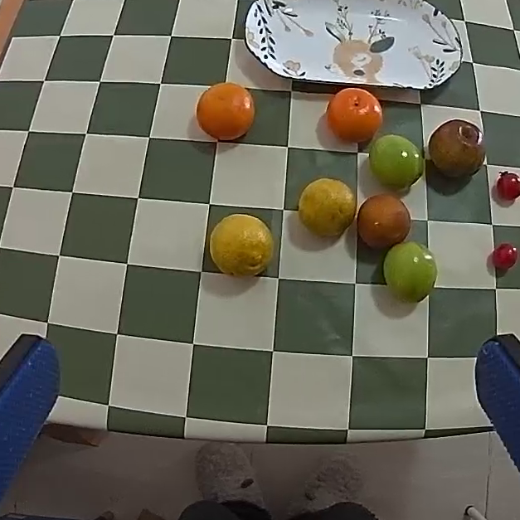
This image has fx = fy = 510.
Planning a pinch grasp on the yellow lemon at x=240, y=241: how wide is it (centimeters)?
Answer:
6.1 cm
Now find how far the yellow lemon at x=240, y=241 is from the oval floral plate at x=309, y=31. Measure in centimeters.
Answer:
30.3 cm
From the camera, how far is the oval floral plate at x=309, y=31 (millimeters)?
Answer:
626 mm
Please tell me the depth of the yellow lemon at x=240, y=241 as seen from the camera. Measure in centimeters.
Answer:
47.5 cm
